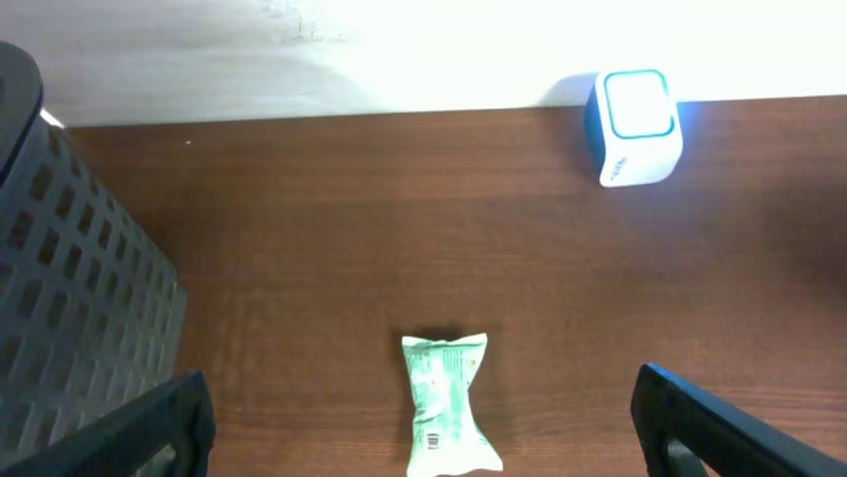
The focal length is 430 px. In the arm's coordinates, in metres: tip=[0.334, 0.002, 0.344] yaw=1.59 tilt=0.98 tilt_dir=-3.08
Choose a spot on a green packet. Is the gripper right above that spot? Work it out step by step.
Green packet: at (451, 448)
Going straight down, the gripper lands at: (444, 464)
Offset right in the picture ≈ 0.007 m
Offset up in the picture ≈ 0.012 m
Picture right, in the arm's axes = (cos(yaw), sin(yaw)) = (cos(1.59), sin(1.59)) = (-0.019, 1.000)
Picture up, in the arm's axes = (-sin(yaw), cos(yaw)) = (-1.000, -0.019)
Move = offset right · picture right + offset up · picture up = 0.007 · (-0.019, 1.000) + 0.012 · (-1.000, -0.019) = (-0.012, 0.007) m
New position = tip + move = (0.334, 0.002) + (-0.012, 0.007) = (0.322, 0.009) m
Distance to move = √((-0.012)² + 0.007²) = 0.014 m
Lined up (within 0.02 m)? 0.014 < 0.02, so yes
